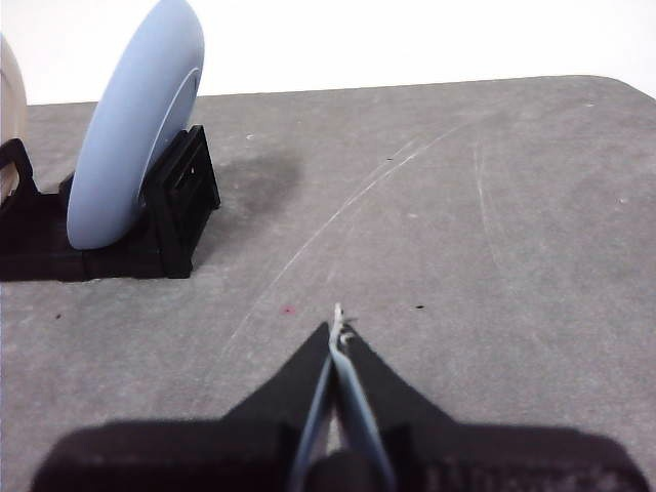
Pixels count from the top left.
Q1. Pixel (18, 48) or pixel (517, 406): which one is nearer the camera?
A1. Pixel (517, 406)

Q2. What's the additional depth of pixel (636, 205) compared with pixel (126, 343)? No need to be exact.
A2. 11 cm

Q3. Depth to pixel (9, 404), please. No need to be exact.
A3. 26 cm

Q4. Give the 3D distance separating pixel (18, 48) and pixel (110, 282). No need to be exact.
A4. 58 cm

Q5. How far into the scene is pixel (110, 282), counting from the camera? No need to be exact.
A5. 35 cm

